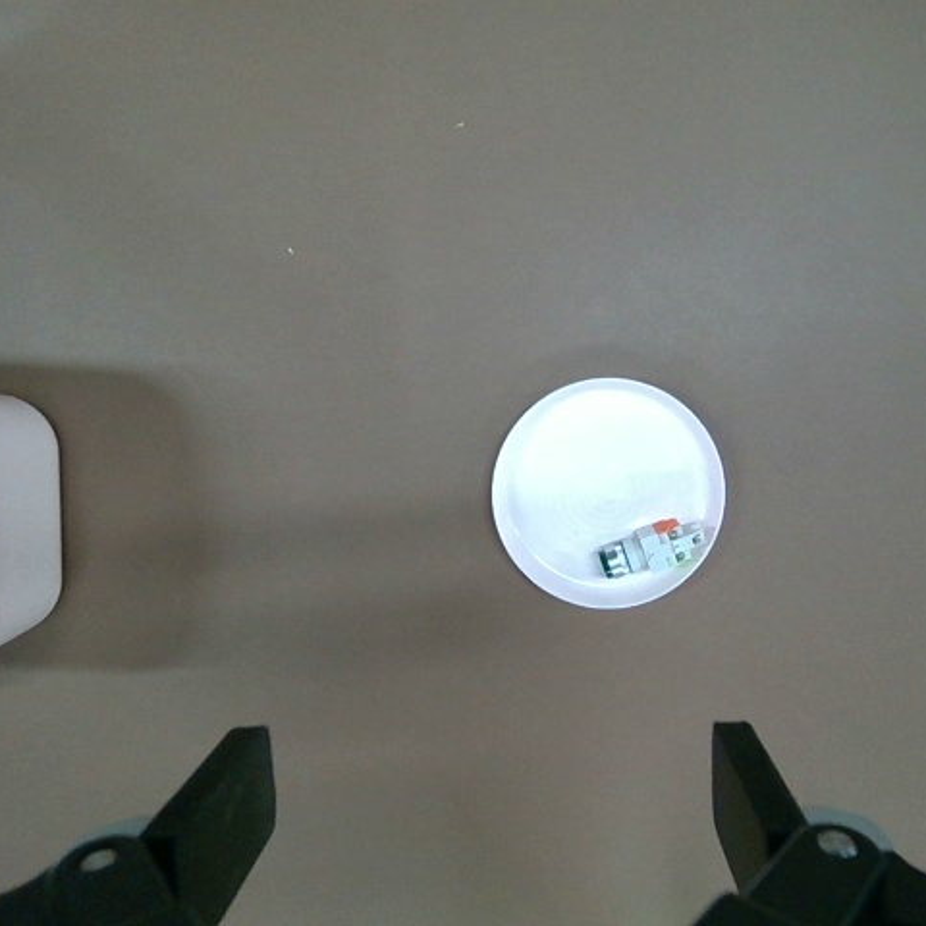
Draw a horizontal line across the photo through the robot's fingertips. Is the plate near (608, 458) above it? yes
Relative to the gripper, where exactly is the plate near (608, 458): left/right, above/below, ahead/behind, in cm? 6.8 right; 1.5 up; 44.3 forward
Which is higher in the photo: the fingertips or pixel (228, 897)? the fingertips
